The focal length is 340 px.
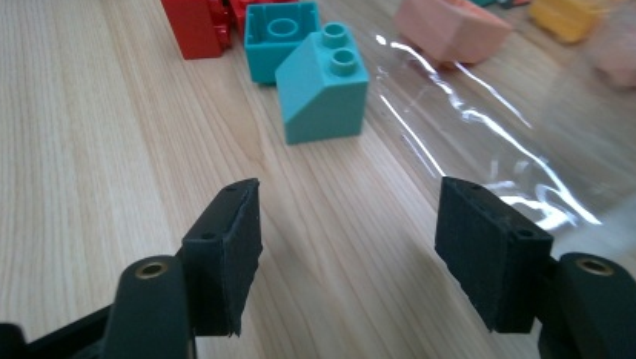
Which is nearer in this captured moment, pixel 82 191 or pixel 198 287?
pixel 198 287

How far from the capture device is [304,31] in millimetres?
151

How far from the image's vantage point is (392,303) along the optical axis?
10.3cm

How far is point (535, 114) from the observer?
0.145 meters

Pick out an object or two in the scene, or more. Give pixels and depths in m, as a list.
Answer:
- red brick (194, 22): 0.149 m

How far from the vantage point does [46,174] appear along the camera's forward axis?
13.0cm

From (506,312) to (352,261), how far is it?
0.166 feet

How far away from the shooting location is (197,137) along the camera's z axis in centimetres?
13.9

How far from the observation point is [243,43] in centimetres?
16.8

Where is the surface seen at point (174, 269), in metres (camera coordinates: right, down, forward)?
(-0.026, 0.016, 0.060)

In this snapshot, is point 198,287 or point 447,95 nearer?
point 198,287

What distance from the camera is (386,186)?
0.413ft

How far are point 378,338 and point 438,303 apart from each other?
0.072 ft

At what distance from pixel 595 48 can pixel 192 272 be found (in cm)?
20.2

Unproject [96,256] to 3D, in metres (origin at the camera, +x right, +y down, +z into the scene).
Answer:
(-0.074, 0.026, 0.112)

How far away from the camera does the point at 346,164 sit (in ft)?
0.431

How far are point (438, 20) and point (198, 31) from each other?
106 millimetres
